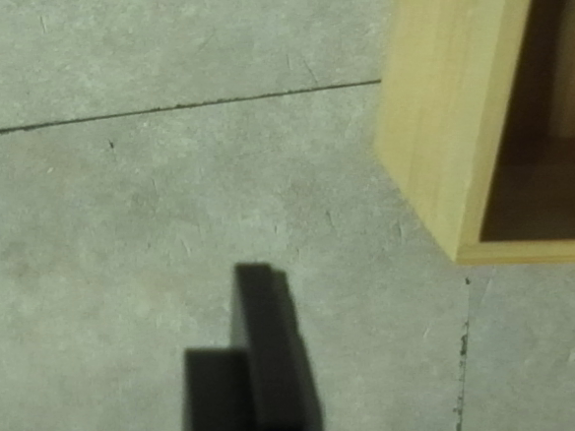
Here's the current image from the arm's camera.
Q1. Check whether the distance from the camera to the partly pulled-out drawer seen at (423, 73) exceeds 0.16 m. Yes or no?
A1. yes

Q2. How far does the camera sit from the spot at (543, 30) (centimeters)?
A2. about 31.2 cm

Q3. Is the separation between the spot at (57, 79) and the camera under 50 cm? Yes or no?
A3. yes

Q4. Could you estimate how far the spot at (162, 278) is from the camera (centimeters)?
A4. about 42.4 cm

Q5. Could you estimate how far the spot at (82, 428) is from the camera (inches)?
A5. about 17.7 in

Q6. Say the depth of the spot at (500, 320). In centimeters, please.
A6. about 47.1 cm

